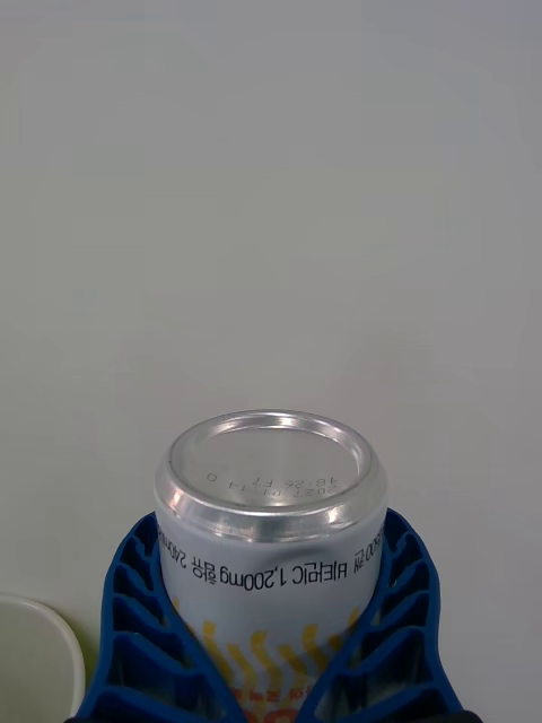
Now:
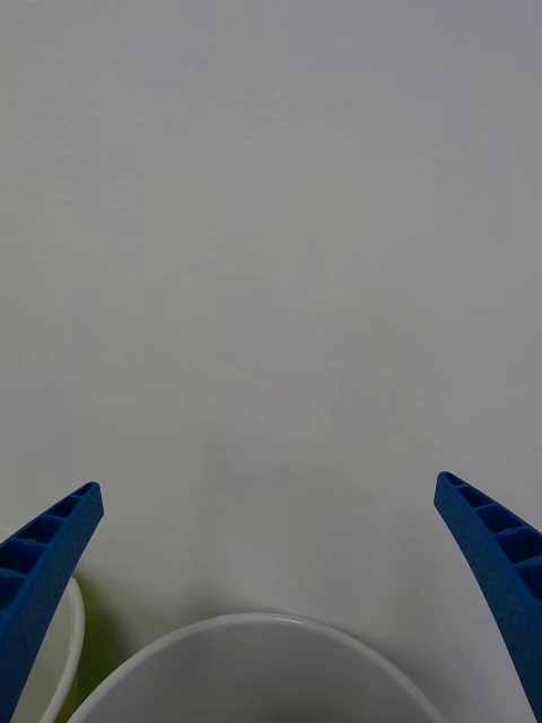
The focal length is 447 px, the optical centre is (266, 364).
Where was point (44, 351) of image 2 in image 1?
[39, 414]
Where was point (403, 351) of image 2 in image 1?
[377, 402]
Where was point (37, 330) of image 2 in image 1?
[32, 394]
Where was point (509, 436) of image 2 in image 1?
[484, 478]
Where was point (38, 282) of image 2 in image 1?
[32, 349]
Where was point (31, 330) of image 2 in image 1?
[26, 394]
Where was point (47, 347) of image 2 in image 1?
[42, 409]
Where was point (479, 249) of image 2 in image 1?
[440, 304]
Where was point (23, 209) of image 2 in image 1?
[15, 282]
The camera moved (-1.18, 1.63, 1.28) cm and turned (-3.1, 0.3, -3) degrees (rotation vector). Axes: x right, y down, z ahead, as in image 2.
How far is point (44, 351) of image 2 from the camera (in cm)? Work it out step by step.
In image 1: (39, 414)
Lens distortion: small
With the camera's turn undone = (39, 414) rotated by (3.1, -0.3, 3) degrees = (35, 378)
Shift in y = 378 − 351 = 27 px
Pixels from centre = 378 − 364 = 14 px
Depth = (focal length × move down − pixels from centre × move ahead) ÷ shift = (447 × 1.63 − 14 × 1.28) ÷ 27 = (728.61 − 17.92) ÷ 27 = 710.69 ÷ 27 = 26.3 cm
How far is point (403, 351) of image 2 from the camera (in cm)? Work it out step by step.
In image 1: (377, 402)
Lens distortion: small
With the camera's turn undone = (377, 402) rotated by (3.1, -0.3, 3) degrees = (373, 383)
Shift in y = 383 − 351 = 32 px
Pixels from centre = 383 − 364 = 19 px
Depth = (focal length × move down − pixels from centre × move ahead) ÷ shift = (447 × 1.63 − 19 × 1.28) ÷ 32 = (728.61 − 24.32) ÷ 32 = 704.29 ÷ 32 = 22.0 cm
